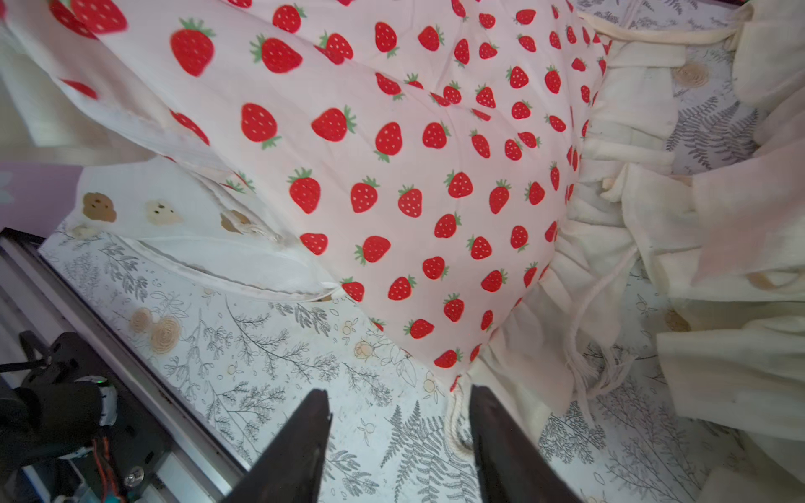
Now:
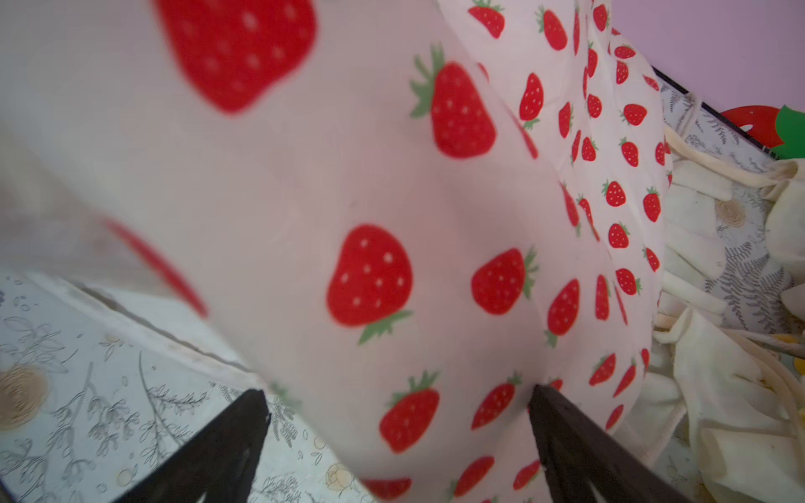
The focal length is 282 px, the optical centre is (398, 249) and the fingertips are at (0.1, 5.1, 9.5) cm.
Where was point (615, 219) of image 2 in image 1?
[519, 97]
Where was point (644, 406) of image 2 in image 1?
[603, 256]
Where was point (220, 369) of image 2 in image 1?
[274, 295]
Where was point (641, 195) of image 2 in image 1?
[542, 74]
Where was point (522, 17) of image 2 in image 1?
out of view
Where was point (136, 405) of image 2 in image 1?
[229, 328]
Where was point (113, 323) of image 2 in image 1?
[206, 281]
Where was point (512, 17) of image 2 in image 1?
out of view
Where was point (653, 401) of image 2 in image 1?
[609, 250]
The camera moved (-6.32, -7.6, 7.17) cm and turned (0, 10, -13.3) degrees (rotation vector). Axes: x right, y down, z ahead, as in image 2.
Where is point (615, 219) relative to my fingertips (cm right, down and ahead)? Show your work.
Match in image 1: (519, 97)
Lens distortion: small
Corrected for the turn = (519, 97) rotated by (0, -10, 13.3) degrees = (494, 131)
Disparity in x = 494 - 615 = -121 px
Pixels from centre = 494 - 398 = 96 px
Depth = (focal length * move right - pixels from centre * move ahead) / disparity = (282 * (-6.32) - 96 * 7.17) / (-121) = (-1782.24 - 688.32) / (-121) = -2470.56 / (-121) = 20.4 cm
Right of the camera: about 15.8 cm
Down from the camera: about -2.0 cm
Offset = (right, down, depth) - fingertips = (15.8, -2.0, 20.4) - (0.1, 5.1, 9.5) = (15.7, -7.1, 10.9) cm
Between the fingers? no
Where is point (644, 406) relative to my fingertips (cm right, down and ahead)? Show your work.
Match in image 1: (603, 256)
Lens distortion: small
Corrected for the turn = (603, 256) rotated by (0, -10, 13.3) degrees = (530, 292)
Disparity in x = 530 - 644 = -114 px
Pixels from centre = 530 - 398 = 132 px
Depth = (focal length * move right - pixels from centre * move ahead) / disparity = (282 * (-6.32) - 132 * 7.17) / (-114) = (-1782.24 - 946.44) / (-114) = -2728.68 / (-114) = 23.9 cm
Right of the camera: about 21.0 cm
Down from the camera: about 12.5 cm
Offset = (right, down, depth) - fingertips = (21.0, 12.5, 23.9) - (0.1, 5.1, 9.5) = (20.9, 7.4, 14.4) cm
Between the fingers? no
